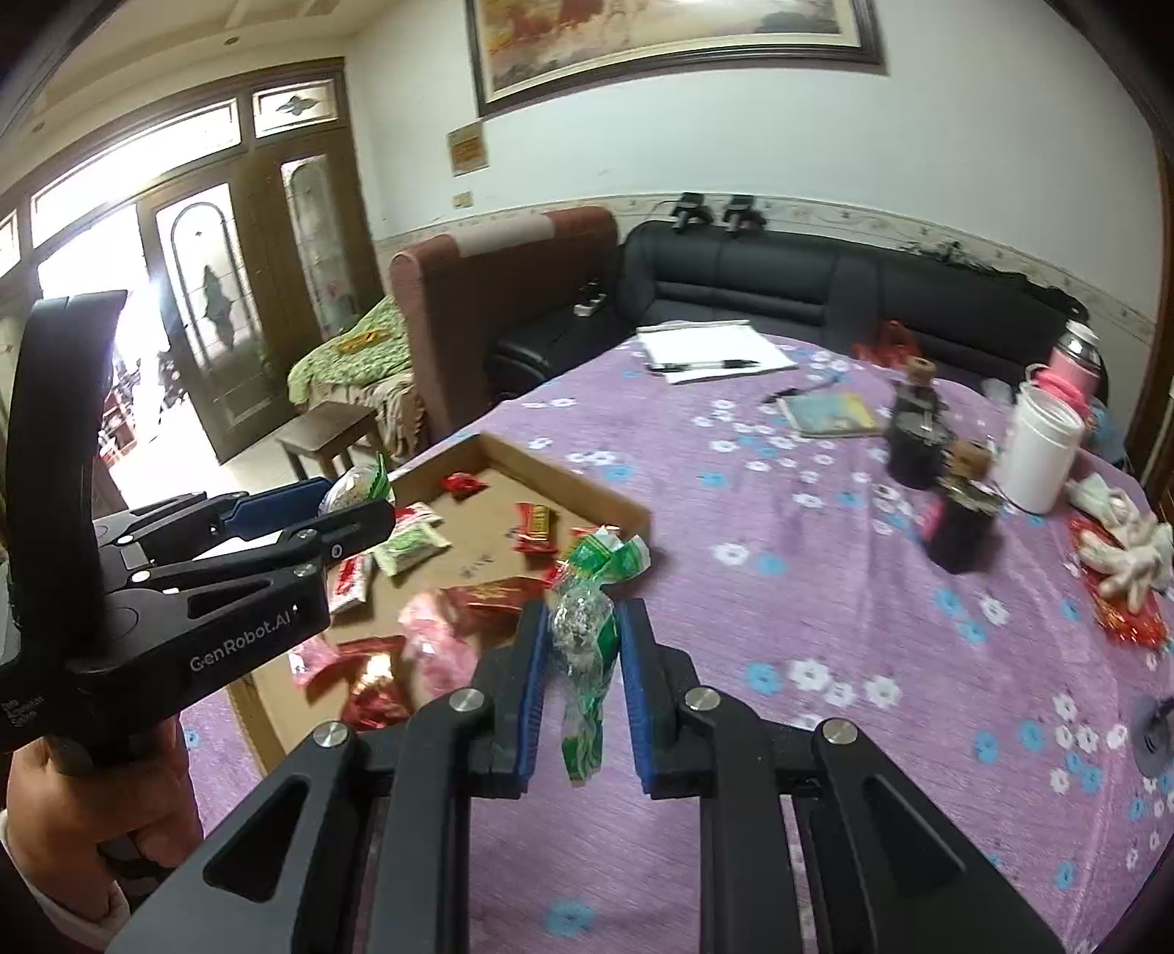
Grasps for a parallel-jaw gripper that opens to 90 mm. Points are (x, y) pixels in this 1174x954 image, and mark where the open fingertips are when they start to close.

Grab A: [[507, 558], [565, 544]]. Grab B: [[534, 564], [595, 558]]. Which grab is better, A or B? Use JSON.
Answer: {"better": "A", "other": "finger_hits_object"}

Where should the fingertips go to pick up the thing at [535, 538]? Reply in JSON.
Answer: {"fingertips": [[509, 537], [565, 531]]}

